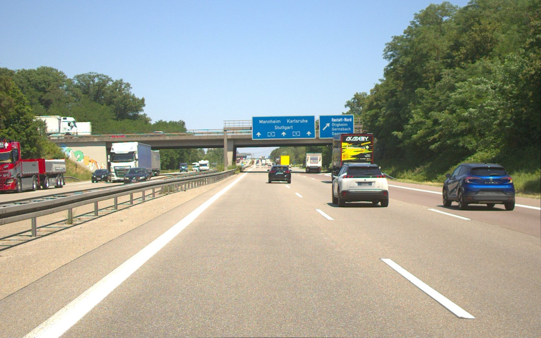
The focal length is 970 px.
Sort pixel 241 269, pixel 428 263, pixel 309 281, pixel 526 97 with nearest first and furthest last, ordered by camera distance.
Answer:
1. pixel 309 281
2. pixel 241 269
3. pixel 428 263
4. pixel 526 97

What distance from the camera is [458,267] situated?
14699 millimetres

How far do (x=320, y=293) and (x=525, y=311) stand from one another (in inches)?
96.2

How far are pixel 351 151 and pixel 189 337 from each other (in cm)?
6658

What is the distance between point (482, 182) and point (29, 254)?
698 inches

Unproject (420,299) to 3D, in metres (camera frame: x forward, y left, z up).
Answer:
(11.07, -1.74, -1.53)

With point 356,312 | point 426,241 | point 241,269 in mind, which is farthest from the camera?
point 426,241

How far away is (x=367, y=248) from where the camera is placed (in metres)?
17.8

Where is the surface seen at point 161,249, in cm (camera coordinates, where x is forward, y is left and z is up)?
(1771, 197, -153)

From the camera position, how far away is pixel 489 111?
2658 inches

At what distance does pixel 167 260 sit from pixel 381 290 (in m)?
4.67

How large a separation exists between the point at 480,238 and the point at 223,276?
28.6ft

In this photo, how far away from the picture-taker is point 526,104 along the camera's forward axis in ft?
222

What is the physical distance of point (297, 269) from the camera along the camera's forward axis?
46.2 feet

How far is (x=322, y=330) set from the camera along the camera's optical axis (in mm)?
8916

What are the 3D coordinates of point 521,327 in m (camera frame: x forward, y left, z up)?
(9.27, -2.43, -1.54)

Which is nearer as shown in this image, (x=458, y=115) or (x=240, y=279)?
(x=240, y=279)

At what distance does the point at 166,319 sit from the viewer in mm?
9618

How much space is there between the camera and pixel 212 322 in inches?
372

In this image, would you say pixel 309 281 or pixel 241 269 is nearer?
pixel 309 281

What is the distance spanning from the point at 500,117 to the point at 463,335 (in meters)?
61.2

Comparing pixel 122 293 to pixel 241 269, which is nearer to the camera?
pixel 122 293

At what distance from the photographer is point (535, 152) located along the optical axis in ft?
211
